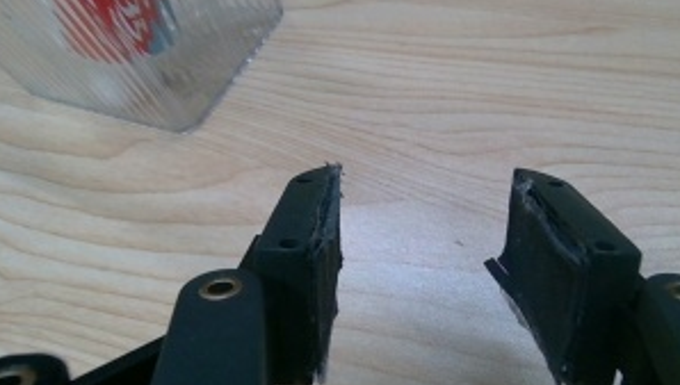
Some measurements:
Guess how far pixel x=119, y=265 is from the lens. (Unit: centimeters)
17.2 cm

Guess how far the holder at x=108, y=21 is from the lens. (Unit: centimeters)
15.9 cm

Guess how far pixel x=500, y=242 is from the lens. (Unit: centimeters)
14.4 cm

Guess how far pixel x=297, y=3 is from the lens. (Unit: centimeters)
23.3 cm

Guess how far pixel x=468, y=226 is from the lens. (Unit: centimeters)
14.9 cm

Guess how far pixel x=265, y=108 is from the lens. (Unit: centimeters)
19.8 cm

